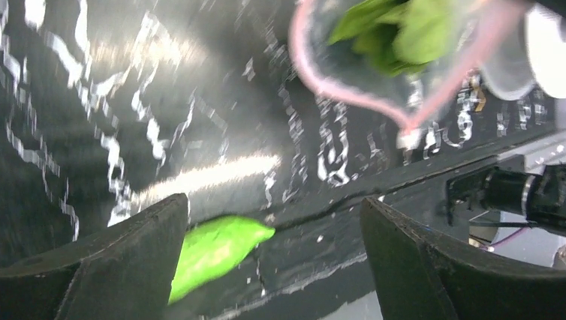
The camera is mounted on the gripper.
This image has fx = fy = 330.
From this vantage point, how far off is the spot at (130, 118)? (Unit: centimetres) about 25.2 centimetres
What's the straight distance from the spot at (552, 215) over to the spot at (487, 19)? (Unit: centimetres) about 34.1 centimetres
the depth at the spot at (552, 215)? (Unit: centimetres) about 39.7 centimetres
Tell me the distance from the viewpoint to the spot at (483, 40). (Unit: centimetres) about 18.5 centimetres
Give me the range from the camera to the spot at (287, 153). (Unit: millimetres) about 325 millimetres
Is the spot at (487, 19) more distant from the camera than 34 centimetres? no
